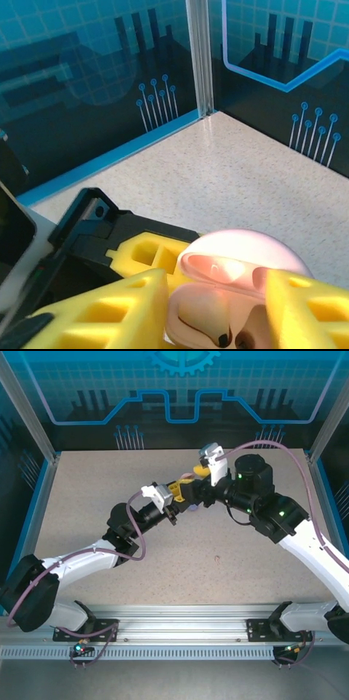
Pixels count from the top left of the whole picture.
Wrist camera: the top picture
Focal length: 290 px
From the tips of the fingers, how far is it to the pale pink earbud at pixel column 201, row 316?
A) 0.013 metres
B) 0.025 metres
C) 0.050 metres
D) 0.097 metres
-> A
